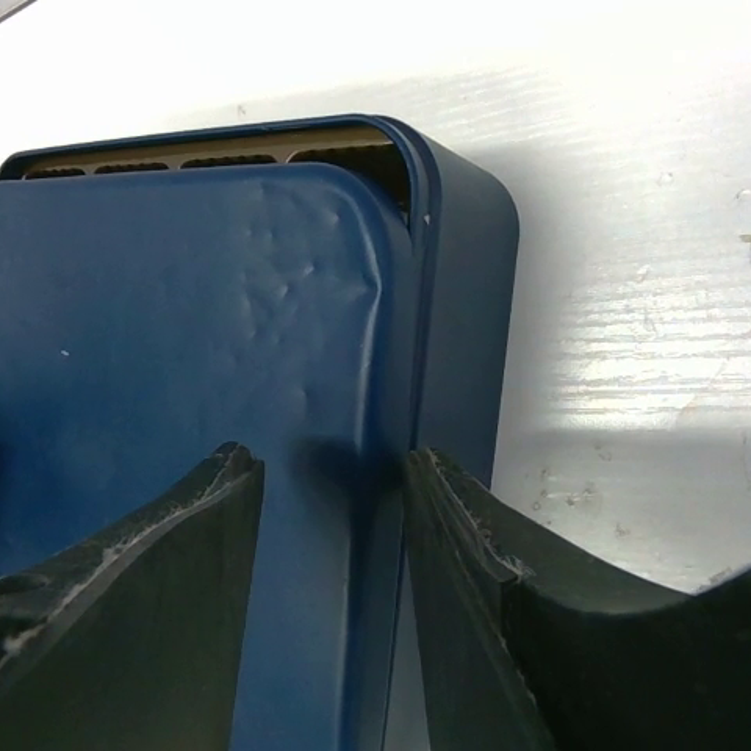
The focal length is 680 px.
How far is it, along the gripper's heading, from the fingertips to the dark blue gridded box located at column 257, row 301? (Unit: cm) Leave out the unit. -> 4
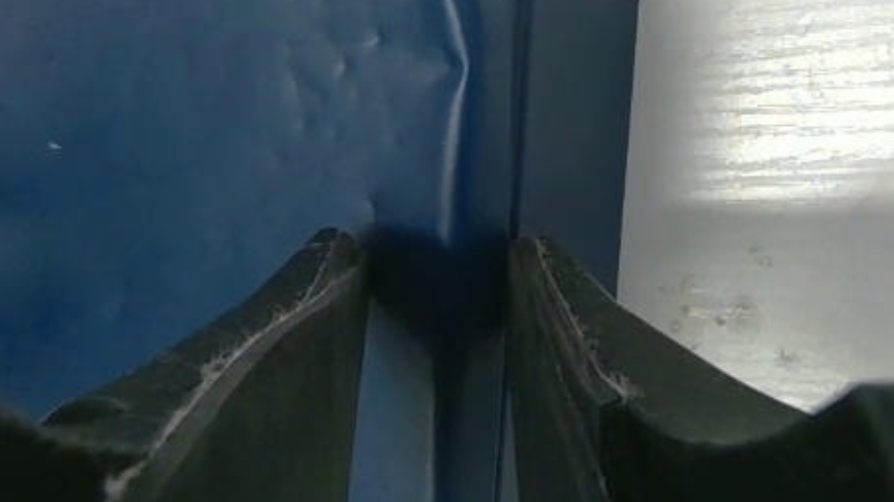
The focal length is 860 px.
How far is it, along the gripper's heading, from the fingertips to the dark blue gridded box located at column 244, row 64? (Unit: cm) Leave out the unit. -> 4
